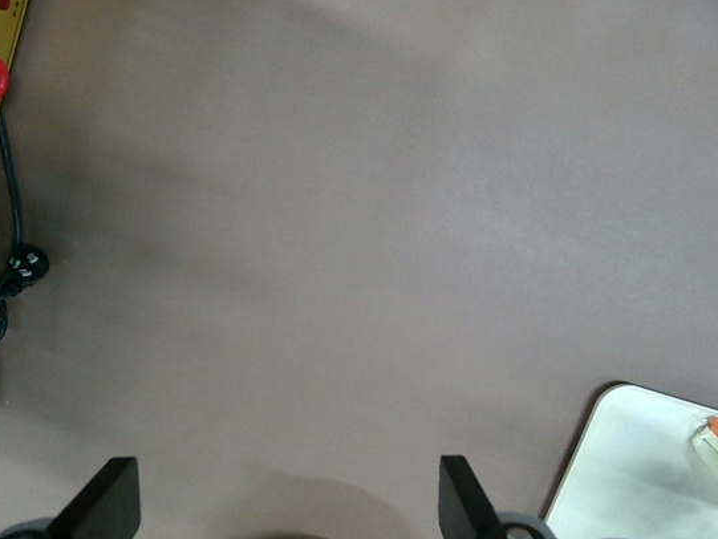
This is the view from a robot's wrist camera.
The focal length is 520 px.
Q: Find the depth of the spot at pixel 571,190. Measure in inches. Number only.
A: 20.1
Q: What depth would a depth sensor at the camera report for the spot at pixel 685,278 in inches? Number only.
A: 20.6
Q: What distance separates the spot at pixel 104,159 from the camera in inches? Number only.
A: 20.0
